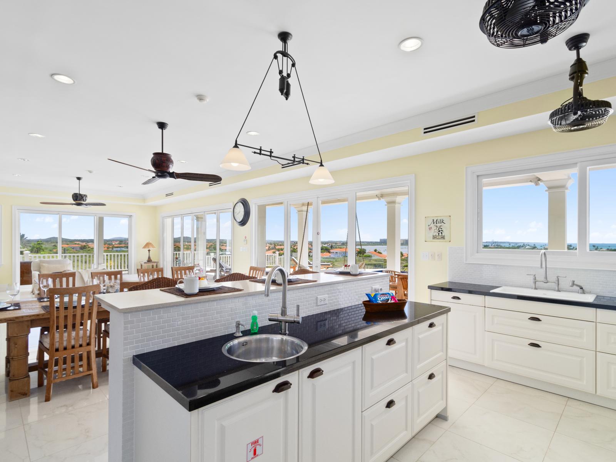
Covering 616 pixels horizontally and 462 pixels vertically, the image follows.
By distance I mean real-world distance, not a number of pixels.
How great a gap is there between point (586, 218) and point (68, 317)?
15.9 ft

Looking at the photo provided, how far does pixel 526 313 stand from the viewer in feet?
9.54

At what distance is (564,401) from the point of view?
2740mm

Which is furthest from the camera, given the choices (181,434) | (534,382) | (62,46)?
(534,382)

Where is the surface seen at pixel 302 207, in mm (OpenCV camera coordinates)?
(-95, -433, 5781)

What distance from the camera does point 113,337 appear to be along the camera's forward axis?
5.26ft

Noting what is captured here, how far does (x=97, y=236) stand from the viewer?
29.6ft

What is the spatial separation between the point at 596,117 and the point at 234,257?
20.8 ft

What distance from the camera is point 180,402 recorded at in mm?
1113

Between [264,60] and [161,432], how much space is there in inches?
95.6

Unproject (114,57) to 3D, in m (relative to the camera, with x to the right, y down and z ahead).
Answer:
(-1.46, -1.31, 2.39)

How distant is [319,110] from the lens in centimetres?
341

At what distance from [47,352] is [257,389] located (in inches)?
104

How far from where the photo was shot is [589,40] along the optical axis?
2.22 m

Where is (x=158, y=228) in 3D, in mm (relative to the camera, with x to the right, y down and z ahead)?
(-4717, -91, 9945)

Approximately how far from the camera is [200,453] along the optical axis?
112 cm

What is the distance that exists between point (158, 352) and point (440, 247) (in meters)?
3.33

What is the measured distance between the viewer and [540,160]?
3.21 metres

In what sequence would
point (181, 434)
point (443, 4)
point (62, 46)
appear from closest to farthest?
point (181, 434)
point (443, 4)
point (62, 46)

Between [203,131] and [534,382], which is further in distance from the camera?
[203,131]

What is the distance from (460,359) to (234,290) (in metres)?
2.68

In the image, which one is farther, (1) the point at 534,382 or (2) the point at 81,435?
(1) the point at 534,382

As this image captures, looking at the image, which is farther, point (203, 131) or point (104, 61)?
point (203, 131)
